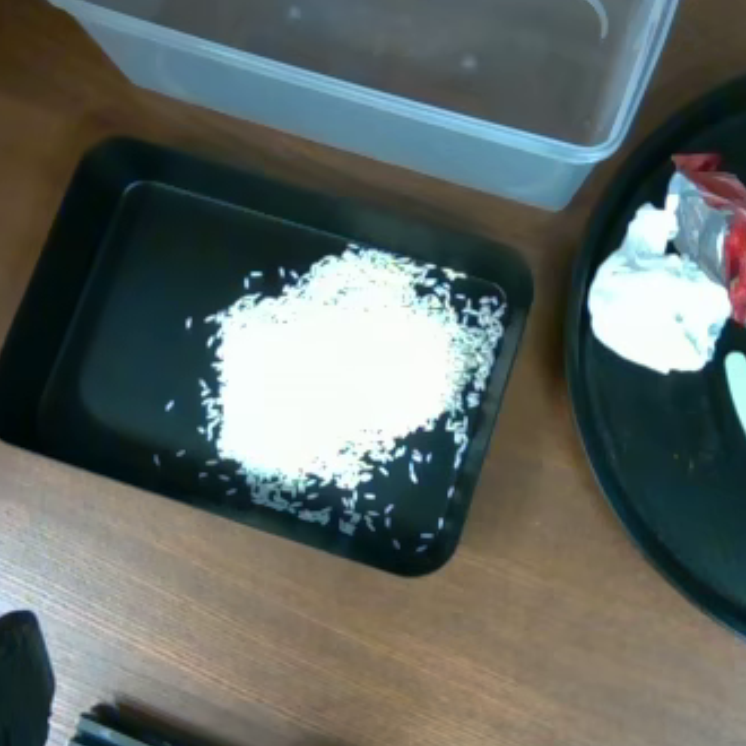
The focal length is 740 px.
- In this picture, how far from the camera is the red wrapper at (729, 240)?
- About 392 millimeters from the camera.
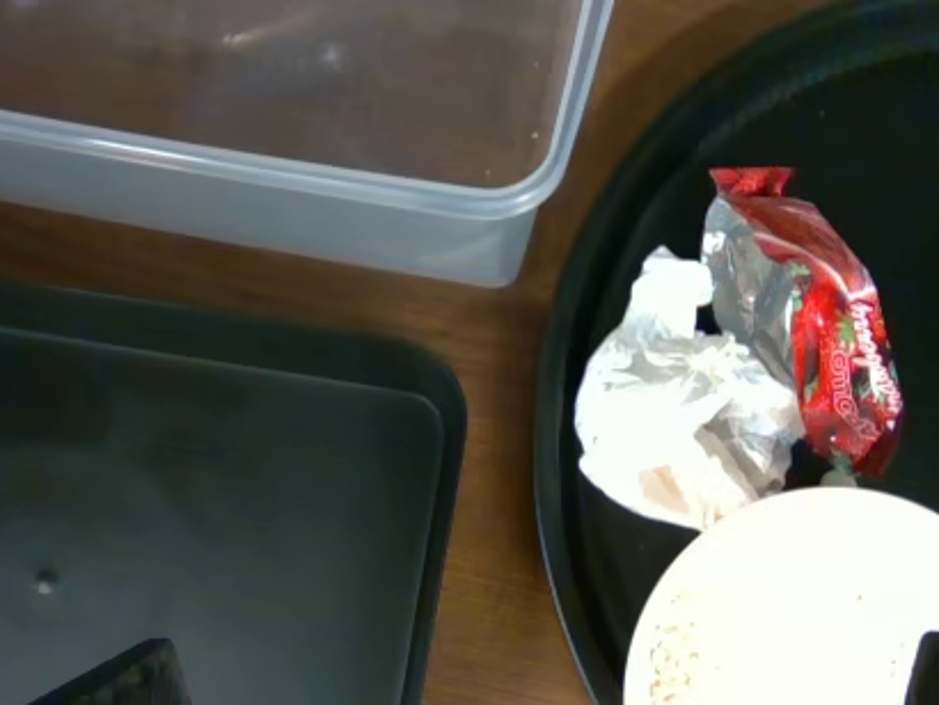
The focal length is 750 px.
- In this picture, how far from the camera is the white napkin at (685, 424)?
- About 233 millimeters from the camera.
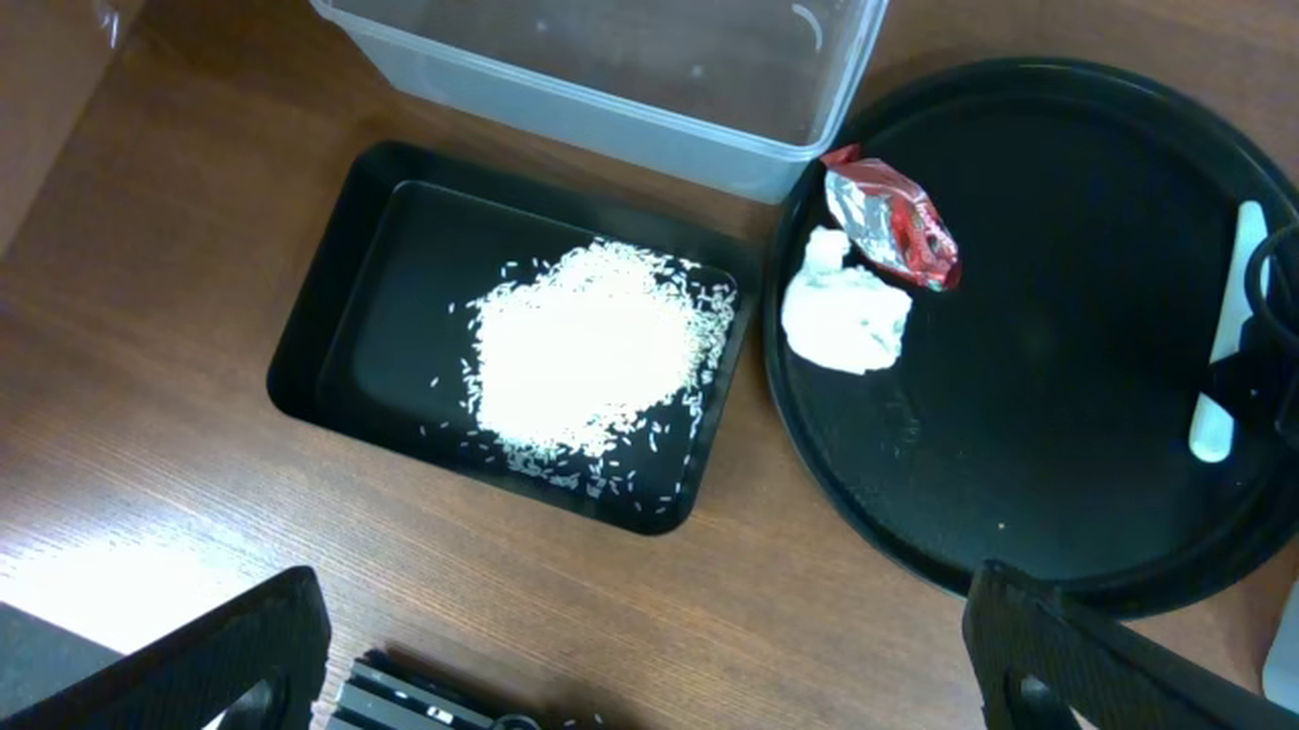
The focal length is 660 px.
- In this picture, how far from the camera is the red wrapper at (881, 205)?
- About 408 millimeters from the camera.
